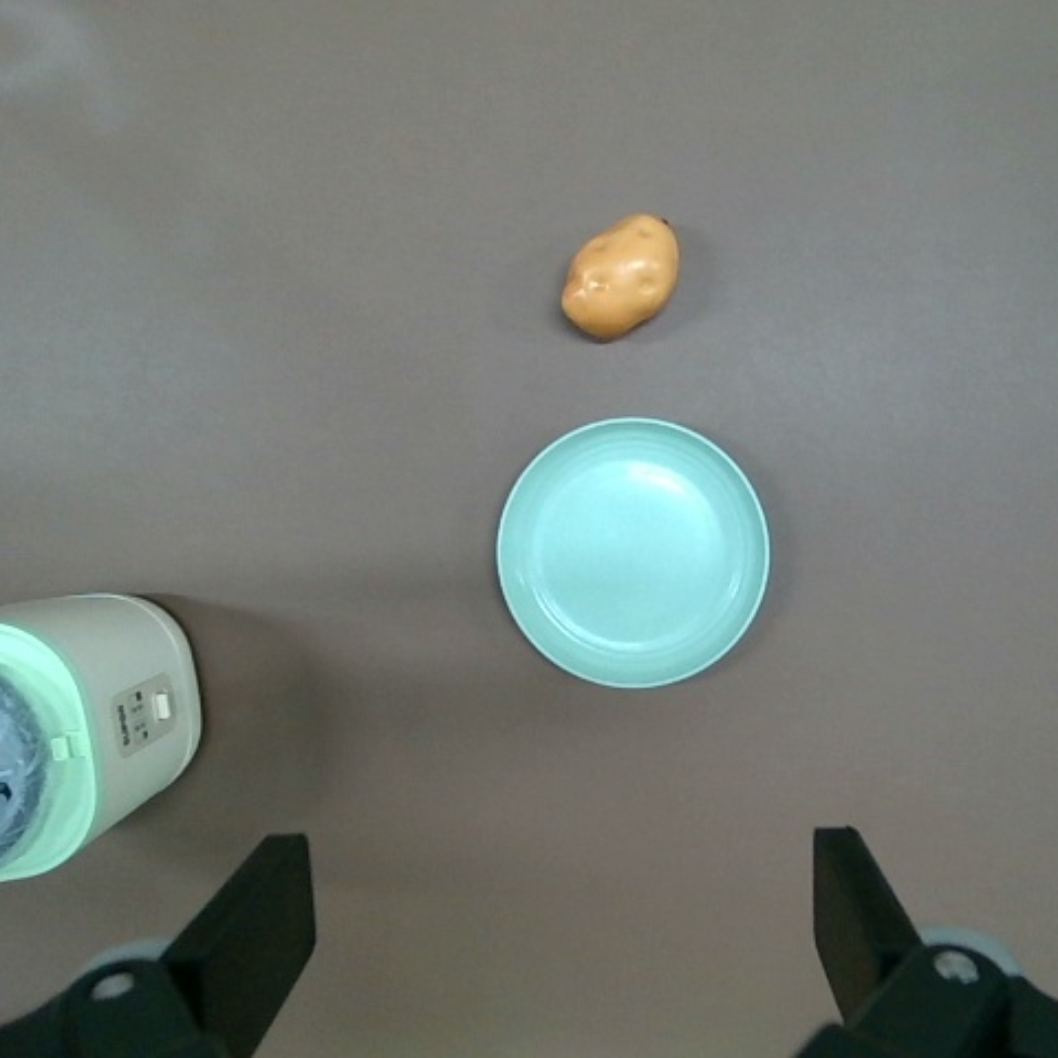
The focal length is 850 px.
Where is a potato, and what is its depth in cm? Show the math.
Pixel: (624, 278)
Endpoints: (563, 315), (677, 242)
Span in pixels = sqrt((677 - 563)**2 + (315 - 242)**2) = 135 px
Actual span ~ 9.2 cm
Depth = focal length * actual span / span in pixels = 850 * 9.2 / 135 = 57.9 cm
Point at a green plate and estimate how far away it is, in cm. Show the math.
Pixel: (633, 549)
Endpoints: (497, 554), (770, 554)
Span in pixels = 770 - 497 = 273 px
Actual span ~ 19.9 cm
Depth = focal length * actual span / span in pixels = 850 * 19.9 / 273 = 62.0 cm
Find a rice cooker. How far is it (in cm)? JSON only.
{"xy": [34, 737], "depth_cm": 49.6}
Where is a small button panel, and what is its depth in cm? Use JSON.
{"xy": [142, 708], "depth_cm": 57.1}
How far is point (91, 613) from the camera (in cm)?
57.8
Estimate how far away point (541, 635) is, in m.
0.632
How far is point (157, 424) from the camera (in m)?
0.650
